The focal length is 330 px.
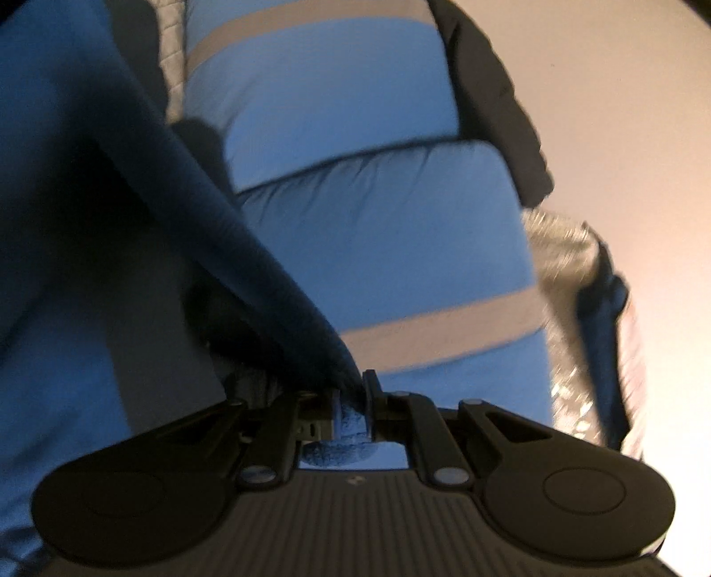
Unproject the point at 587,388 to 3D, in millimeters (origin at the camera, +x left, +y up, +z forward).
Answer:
(-307, -115, 346)

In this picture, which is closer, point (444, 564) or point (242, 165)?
point (444, 564)

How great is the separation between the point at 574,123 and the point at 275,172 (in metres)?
0.568

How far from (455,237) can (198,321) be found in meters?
0.224

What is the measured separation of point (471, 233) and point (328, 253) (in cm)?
12.3

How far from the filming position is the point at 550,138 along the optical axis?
0.487 meters

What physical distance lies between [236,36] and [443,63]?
22.0 cm

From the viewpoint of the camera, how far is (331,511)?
0.157 feet

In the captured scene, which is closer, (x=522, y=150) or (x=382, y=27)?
(x=382, y=27)

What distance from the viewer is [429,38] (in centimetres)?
26.5

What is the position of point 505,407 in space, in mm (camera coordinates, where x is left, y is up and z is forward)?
(-139, -97, 270)

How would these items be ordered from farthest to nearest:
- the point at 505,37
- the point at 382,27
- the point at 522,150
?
the point at 505,37, the point at 522,150, the point at 382,27

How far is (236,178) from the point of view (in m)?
0.287

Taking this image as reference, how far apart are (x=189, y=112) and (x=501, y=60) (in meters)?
0.591

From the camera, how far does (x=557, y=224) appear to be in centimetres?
35.0

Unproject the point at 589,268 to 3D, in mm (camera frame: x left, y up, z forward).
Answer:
(-298, 41, 342)

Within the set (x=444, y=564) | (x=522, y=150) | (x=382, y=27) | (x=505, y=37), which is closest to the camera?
(x=444, y=564)

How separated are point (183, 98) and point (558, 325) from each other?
0.510 m

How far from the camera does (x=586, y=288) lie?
1.114 ft

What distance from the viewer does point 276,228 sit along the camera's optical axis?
27.6 centimetres

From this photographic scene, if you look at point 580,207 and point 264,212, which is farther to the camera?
point 580,207

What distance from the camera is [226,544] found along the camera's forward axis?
3.8 centimetres

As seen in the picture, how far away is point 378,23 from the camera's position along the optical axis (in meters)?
0.251
